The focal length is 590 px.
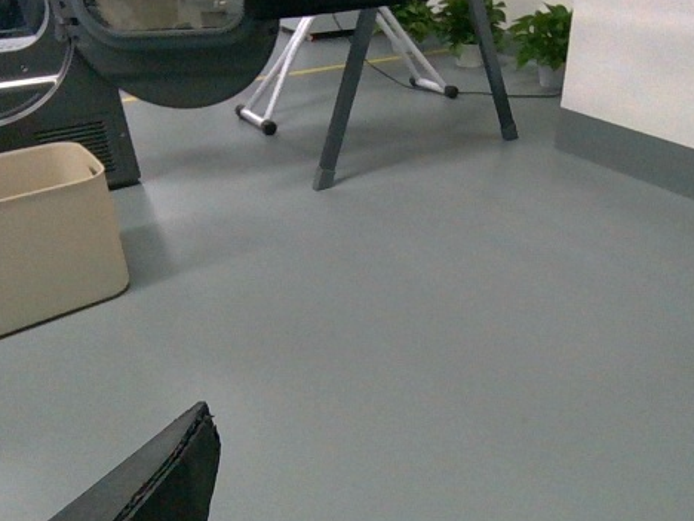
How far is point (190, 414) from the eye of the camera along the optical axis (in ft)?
0.31

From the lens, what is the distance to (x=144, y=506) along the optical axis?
0.253ft

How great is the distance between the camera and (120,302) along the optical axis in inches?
43.30

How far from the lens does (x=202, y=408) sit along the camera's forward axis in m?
0.10

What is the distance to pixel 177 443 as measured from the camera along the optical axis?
0.288 feet

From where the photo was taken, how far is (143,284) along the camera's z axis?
1.14 m

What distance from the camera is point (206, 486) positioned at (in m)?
0.10
